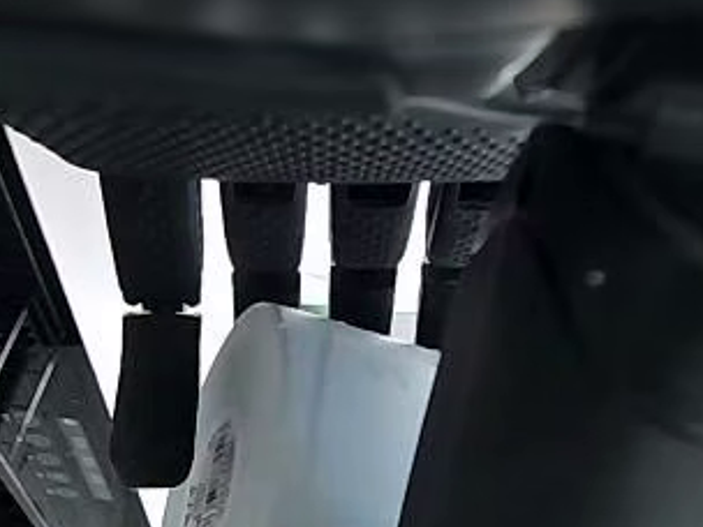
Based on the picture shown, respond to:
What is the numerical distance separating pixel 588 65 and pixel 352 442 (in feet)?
0.204

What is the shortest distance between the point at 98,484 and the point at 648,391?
1.669ft

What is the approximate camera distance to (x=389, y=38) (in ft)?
0.162

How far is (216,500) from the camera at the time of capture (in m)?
0.103

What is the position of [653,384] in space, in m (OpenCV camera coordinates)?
(0.019, 0.008, 0.043)

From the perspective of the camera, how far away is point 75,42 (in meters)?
0.051

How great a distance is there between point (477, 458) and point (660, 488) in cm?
1.3

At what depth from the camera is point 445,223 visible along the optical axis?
0.126 m

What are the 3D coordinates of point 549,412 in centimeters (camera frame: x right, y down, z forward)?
(1.4, 1.0, 4.7)

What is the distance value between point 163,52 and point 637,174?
3.3cm

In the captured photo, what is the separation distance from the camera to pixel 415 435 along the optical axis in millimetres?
99

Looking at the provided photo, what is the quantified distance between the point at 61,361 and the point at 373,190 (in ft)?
0.987

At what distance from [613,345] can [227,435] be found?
0.076 metres

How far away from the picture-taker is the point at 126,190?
0.370ft

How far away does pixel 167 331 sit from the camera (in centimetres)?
12.9

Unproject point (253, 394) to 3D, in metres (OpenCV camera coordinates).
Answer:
(-0.015, 0.020, 0.105)

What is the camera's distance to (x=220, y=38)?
0.161ft

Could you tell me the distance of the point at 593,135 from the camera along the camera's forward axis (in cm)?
5.0
